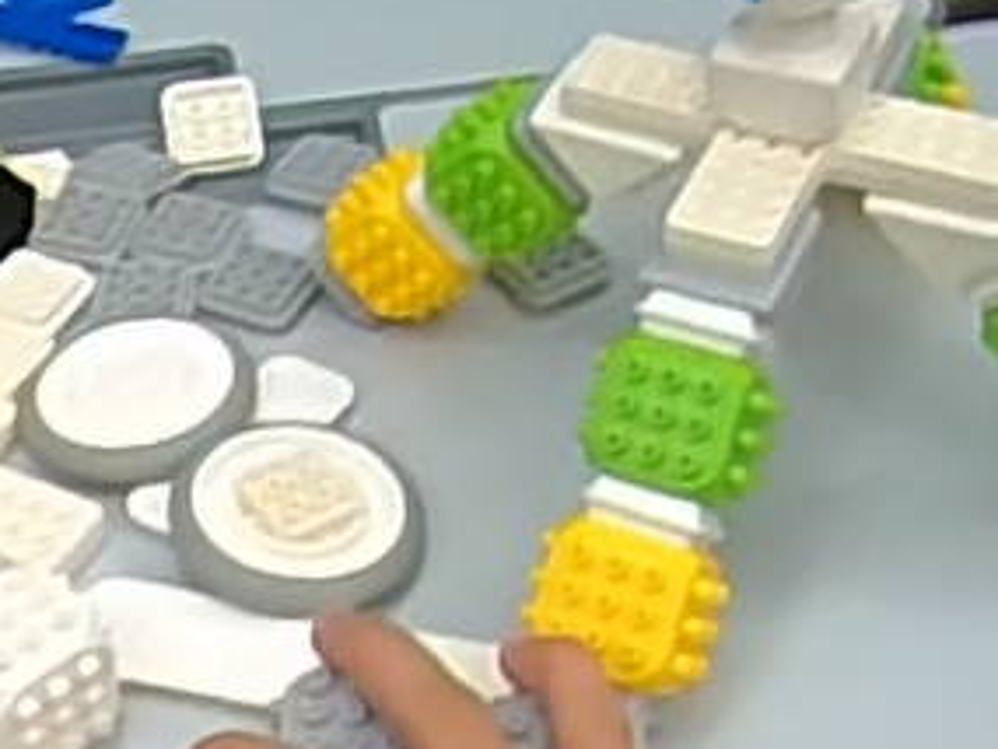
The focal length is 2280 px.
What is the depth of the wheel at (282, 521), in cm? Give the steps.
Opposite edges: (168, 521), (424, 521)
Physical size ~ 6.0 cm
Size in pixels = 424 - 168 = 256 px
Depth = focal length * physical size / size in pixels = 2280 * 6.0 / 256 = 53.4 cm
